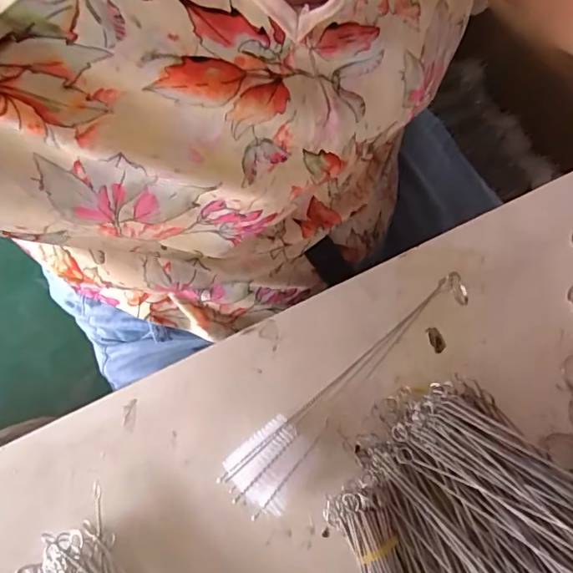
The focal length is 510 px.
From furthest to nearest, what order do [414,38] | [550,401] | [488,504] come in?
[550,401], [488,504], [414,38]

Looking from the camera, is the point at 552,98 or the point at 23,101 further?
the point at 552,98

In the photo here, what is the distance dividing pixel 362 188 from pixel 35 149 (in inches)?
9.02

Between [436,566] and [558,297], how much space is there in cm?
20.4

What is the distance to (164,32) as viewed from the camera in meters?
0.18

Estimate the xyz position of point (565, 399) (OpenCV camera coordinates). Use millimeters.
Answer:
(189, 77, 342)

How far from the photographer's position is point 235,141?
230 mm

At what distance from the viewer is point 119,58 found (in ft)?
0.59

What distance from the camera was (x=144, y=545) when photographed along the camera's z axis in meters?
0.31

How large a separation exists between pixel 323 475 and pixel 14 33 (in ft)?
0.93

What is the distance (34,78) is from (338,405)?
0.26 meters

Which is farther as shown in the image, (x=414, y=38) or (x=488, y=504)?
(x=488, y=504)

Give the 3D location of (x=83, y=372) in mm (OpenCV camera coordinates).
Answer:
(-437, 184, 1085)

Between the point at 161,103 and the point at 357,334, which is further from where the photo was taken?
the point at 357,334

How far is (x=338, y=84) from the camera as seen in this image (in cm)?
24.5

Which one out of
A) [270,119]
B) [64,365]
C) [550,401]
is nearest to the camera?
[270,119]

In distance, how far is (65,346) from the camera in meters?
1.11

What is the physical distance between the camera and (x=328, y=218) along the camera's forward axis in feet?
1.13

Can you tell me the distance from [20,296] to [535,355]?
1.09 m

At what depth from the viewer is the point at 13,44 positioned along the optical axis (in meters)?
0.17

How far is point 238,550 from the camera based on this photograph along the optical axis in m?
0.32

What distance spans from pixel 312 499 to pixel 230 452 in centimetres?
6.1

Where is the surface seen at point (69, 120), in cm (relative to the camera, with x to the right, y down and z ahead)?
(-7.8, -6.0, 18.2)
